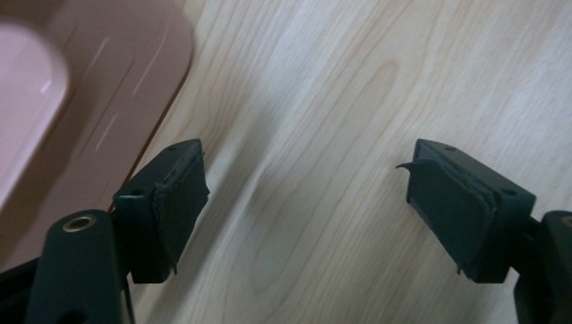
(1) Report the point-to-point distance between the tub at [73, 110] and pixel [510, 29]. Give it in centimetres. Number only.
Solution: 16
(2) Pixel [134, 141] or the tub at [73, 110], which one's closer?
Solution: tub at [73, 110]
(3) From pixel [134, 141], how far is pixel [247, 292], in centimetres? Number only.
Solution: 8
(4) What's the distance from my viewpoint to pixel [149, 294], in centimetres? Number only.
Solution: 13
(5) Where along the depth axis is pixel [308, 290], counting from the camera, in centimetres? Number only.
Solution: 11
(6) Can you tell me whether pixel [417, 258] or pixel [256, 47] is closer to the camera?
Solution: pixel [417, 258]
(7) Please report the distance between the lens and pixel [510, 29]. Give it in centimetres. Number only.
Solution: 11
